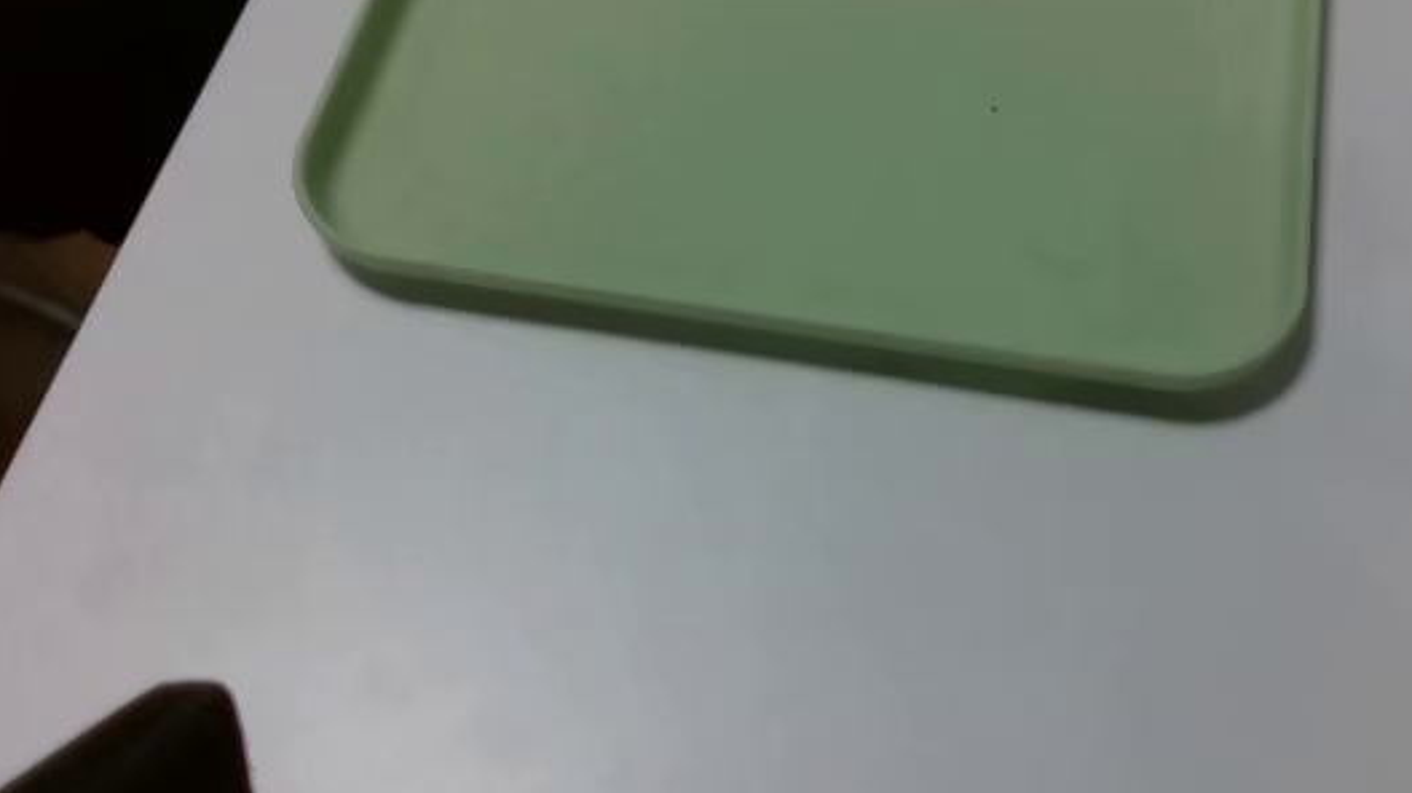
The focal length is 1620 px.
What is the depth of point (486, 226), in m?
0.39
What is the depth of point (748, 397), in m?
0.37
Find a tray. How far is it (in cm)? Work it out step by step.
Location: (880, 52)
Edges: (356, 30), (1319, 76)
Apparent span = sqrt((1319 - 356)**2 + (76 - 30)**2) = 964 px
Real span ~ 24.1 cm
Distance from the camera = focal length * real span / apparent span = 1620 * 24.1 / 964 = 40.5 cm
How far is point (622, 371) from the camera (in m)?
0.37
